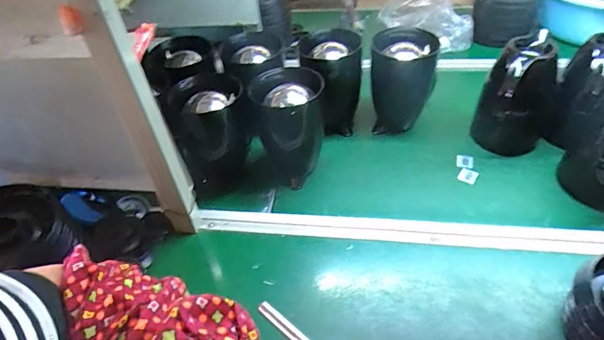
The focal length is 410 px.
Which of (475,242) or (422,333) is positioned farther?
(475,242)

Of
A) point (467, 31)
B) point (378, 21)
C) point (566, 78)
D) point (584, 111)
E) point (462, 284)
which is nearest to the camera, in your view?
point (462, 284)

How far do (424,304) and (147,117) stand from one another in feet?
1.613

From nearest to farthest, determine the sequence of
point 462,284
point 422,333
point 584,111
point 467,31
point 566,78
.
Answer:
point 422,333 → point 462,284 → point 584,111 → point 566,78 → point 467,31

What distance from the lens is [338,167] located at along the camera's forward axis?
808 millimetres

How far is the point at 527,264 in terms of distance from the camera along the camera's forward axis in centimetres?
62.9

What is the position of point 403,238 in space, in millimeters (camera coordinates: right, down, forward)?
(169, 113, 680)

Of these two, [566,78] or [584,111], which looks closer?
[584,111]

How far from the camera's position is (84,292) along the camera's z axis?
30.3cm

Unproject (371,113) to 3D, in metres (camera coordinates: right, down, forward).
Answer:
(0.150, -0.120, 0.875)

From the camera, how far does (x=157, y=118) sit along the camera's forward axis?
1.998ft

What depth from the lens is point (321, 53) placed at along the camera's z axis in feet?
2.695

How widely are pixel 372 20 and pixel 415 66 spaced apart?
22.16 inches

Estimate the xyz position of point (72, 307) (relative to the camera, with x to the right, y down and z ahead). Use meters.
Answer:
(-0.165, 0.099, 0.293)

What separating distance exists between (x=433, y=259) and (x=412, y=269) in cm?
4.0

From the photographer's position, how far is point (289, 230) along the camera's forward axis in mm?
706

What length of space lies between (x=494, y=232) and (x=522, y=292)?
4.28 inches

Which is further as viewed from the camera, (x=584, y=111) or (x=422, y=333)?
(x=584, y=111)

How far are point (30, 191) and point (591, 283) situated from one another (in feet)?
2.457

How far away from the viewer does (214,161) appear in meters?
0.788

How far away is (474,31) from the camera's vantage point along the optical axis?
43.73 inches

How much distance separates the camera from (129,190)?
0.723 meters

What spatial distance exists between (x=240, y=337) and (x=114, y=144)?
520 mm
